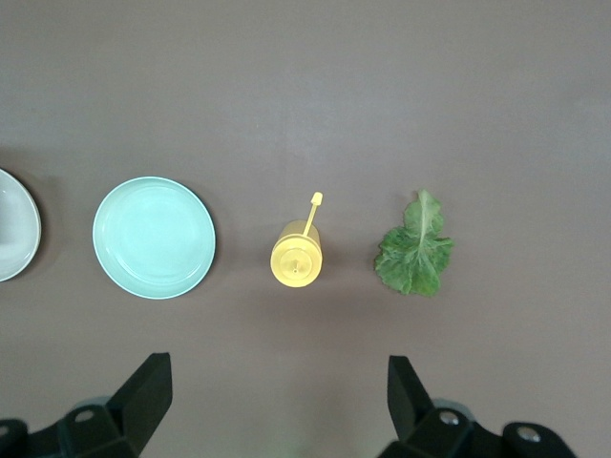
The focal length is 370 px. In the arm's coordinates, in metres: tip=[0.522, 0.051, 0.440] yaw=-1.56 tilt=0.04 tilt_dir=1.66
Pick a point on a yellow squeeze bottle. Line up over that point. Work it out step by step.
Yellow squeeze bottle: pixel (296, 253)
Where the gripper would land: (304, 254)
Gap right in the picture ≈ -0.009 m
Gap up in the picture ≈ 0.001 m
Picture right, in the arm's axes = (cos(yaw), sin(yaw)) = (cos(-1.56), sin(-1.56)) = (0.011, -1.000)
Picture up, in the arm's axes = (-sin(yaw), cos(yaw)) = (1.000, 0.011)
Move = gap right · picture right + gap up · picture up = -0.009 · (0.011, -1.000) + 0.001 · (1.000, 0.011) = (0.001, 0.009) m
New position = tip + move = (0.522, 0.051) + (0.001, 0.009) = (0.523, 0.060) m
Length of the move = √(0.001² + 0.009²) = 0.009 m
Lined up to begin with (within 0.02 m)? 0.009 < 0.02, so yes
